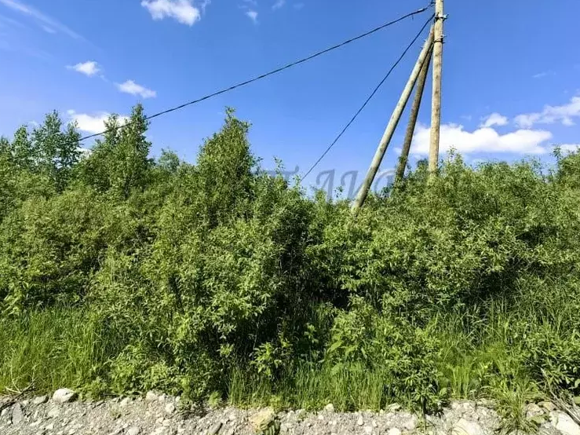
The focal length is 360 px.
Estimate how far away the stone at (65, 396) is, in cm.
332.6
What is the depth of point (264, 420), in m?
2.873
